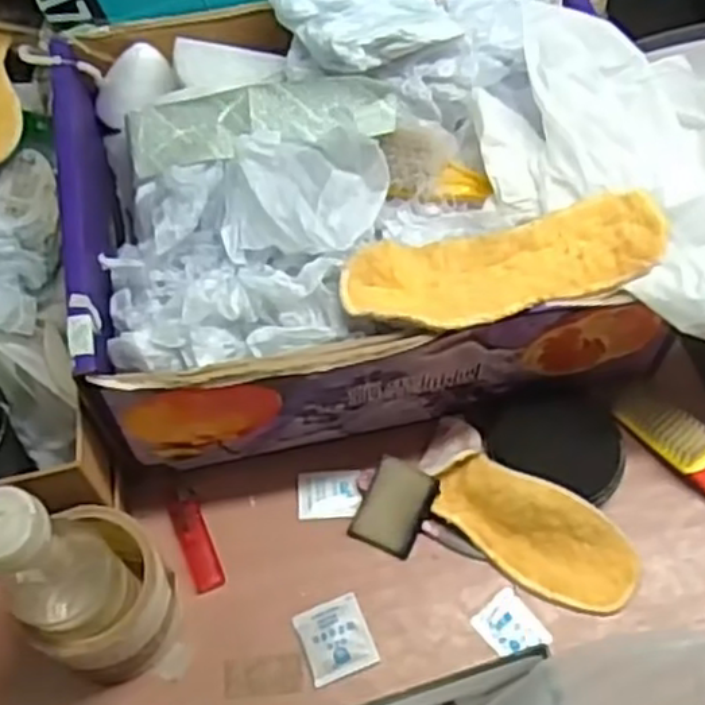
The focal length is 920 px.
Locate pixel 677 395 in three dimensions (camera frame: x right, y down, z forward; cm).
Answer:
(24.8, 3.3, 69.2)

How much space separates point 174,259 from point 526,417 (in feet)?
0.877

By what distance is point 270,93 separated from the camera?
24.78 inches

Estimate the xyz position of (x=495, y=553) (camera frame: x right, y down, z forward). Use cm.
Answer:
(9.8, 13.7, 62.3)

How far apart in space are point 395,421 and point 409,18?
0.280 m

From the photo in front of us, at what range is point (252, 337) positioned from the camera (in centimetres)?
56.4

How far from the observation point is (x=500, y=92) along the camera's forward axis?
64.3 cm

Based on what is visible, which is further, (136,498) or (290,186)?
(136,498)

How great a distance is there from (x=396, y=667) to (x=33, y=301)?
0.354m

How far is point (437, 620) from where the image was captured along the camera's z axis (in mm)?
606

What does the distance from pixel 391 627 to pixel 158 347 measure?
0.238 m

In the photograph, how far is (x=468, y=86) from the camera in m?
0.627

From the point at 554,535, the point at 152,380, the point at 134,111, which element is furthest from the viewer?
the point at 134,111

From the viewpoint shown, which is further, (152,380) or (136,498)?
(136,498)

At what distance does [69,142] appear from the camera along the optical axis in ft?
2.078

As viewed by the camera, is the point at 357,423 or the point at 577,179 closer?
the point at 577,179

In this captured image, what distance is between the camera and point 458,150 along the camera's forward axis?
64.1 cm

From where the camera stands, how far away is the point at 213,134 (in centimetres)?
64.4

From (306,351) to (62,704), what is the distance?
0.271 metres

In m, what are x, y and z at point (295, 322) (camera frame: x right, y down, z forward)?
(-0.034, -0.018, 0.564)

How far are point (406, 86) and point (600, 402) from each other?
0.270m

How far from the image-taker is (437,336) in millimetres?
552

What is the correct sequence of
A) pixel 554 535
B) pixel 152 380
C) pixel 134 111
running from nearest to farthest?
1. pixel 152 380
2. pixel 554 535
3. pixel 134 111
